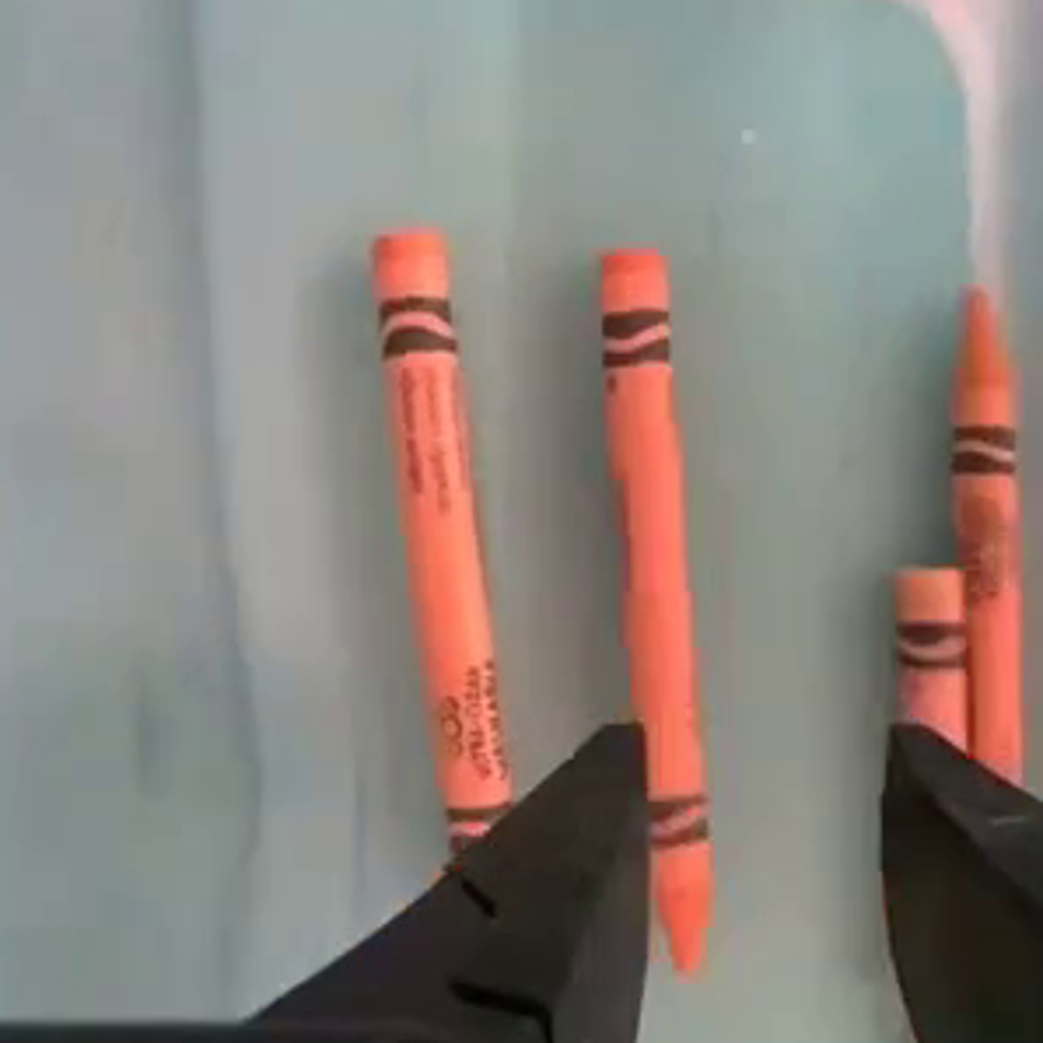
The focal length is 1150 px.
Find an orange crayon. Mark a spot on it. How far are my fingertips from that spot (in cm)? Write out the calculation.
Where the fingertips would meet: at (790, 791), depth ≈ 10.9 cm
Orange crayon: at (635, 278), depth ≈ 14.7 cm
Ahead = object depth − fingertip depth = 14.7 − 10.9 = 3.8 cm
Right of the fingertips ≈ -1.6 cm
Down from the fingertips ≈ -6.0 cm
Distance = √(ahead² + right² + down²) = √(3.8² + (-1.6)² + (-6.0)²) = 7.3 cm
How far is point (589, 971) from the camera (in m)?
0.066
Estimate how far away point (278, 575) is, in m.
0.143
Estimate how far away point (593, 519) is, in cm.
15.1
